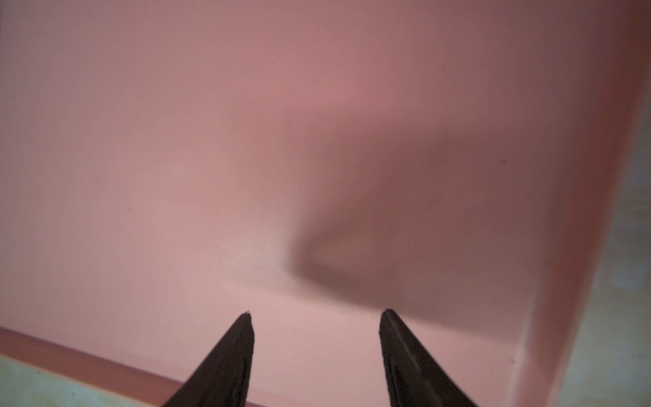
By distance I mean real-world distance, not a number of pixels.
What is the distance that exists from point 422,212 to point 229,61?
114 mm

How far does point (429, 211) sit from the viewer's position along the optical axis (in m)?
0.105

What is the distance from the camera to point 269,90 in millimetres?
108

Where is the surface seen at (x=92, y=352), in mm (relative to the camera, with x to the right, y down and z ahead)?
(-156, 103, 158)

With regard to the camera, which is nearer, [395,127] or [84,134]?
[395,127]

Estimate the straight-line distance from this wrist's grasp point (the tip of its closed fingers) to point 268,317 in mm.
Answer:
47

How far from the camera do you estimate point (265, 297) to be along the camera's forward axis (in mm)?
128

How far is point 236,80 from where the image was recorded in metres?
0.110

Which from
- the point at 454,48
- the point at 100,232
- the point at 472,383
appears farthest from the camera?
the point at 100,232

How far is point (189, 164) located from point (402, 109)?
0.360 ft

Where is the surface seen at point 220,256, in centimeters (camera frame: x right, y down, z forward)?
(-5.4, 3.3, 12.8)

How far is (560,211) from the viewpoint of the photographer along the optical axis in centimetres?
9.6

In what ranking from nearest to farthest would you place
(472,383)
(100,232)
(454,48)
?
(454,48) < (472,383) < (100,232)

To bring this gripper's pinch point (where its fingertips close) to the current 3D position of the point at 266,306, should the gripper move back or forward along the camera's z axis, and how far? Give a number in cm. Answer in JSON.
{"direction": "forward", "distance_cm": 3.4}

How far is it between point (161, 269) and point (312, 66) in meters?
0.136

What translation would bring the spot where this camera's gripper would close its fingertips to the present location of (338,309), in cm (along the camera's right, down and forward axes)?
(1.3, 0.8, 2.7)

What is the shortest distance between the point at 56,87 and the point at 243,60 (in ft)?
0.379

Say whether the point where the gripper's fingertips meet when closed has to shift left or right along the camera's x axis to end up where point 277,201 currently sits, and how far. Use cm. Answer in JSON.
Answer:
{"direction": "left", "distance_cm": 1.9}

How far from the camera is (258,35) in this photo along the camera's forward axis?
0.345 feet

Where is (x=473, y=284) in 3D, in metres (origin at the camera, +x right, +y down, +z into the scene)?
(0.074, 0.040, 0.107)

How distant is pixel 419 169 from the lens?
0.339ft

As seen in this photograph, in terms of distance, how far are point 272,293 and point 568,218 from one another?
0.140 meters

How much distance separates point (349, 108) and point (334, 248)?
0.064 m

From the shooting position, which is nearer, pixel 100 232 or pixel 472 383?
pixel 472 383

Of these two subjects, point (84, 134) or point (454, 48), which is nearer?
point (454, 48)

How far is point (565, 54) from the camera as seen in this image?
0.087 metres

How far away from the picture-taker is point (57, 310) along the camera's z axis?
15.8cm
